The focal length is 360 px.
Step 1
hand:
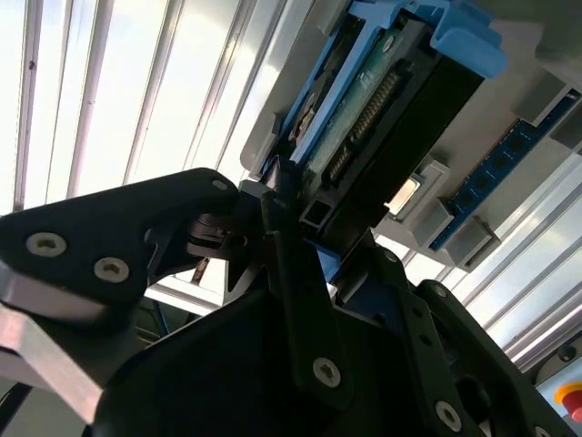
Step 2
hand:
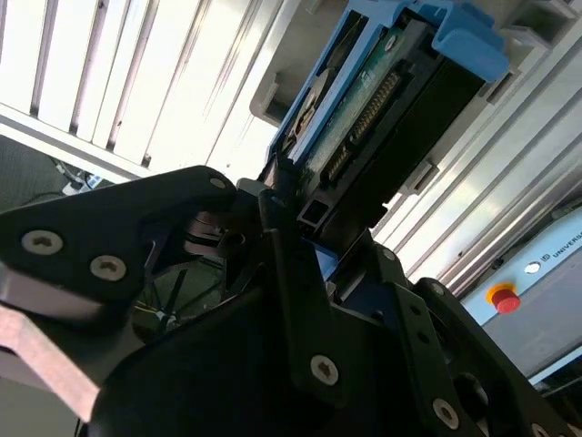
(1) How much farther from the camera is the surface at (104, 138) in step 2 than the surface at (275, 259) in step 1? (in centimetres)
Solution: 30.0cm
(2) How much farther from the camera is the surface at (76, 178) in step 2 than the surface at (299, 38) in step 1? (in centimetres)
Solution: 107.8cm
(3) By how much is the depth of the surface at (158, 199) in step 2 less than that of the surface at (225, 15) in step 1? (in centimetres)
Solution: 13.2cm
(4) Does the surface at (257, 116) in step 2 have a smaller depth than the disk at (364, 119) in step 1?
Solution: no
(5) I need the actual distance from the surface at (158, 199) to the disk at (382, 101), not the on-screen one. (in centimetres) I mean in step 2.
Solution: about 6.7cm
